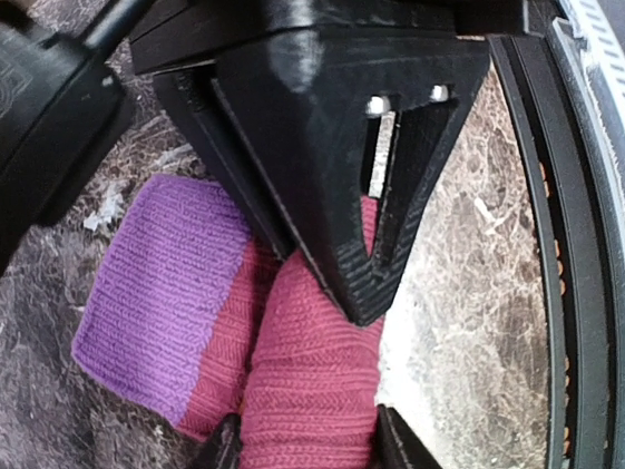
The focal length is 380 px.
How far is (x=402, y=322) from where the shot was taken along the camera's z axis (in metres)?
0.129

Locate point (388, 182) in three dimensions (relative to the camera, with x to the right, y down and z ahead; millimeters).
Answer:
(19, -13, 94)

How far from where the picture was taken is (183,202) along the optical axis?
11.4 centimetres

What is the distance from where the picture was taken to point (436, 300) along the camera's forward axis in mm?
132

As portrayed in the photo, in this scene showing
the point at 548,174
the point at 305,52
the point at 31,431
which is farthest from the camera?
the point at 548,174

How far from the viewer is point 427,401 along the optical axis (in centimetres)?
12.3

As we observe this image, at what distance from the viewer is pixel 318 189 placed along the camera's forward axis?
0.063 metres

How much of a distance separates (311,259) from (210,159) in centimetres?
3.3

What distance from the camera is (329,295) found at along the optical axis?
0.092 meters

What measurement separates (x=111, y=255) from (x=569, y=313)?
0.179m

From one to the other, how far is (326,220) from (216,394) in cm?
6.1

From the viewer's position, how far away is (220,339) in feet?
0.332

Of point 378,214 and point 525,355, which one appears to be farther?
point 525,355

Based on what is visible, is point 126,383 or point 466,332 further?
point 466,332

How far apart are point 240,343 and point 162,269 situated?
0.103 feet

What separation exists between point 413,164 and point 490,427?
0.107 metres

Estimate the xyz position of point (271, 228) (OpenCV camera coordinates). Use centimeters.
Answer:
(-1.0, -0.1, 9.5)

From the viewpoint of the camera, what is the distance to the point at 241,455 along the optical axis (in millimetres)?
75

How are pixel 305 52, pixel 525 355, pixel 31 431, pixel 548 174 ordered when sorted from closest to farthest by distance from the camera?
pixel 305 52, pixel 31 431, pixel 525 355, pixel 548 174

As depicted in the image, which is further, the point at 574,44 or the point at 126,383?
the point at 574,44

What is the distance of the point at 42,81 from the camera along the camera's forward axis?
0.033 meters

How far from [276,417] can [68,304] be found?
0.088m

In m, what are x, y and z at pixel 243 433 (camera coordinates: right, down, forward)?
(-0.015, 0.045, 0.078)
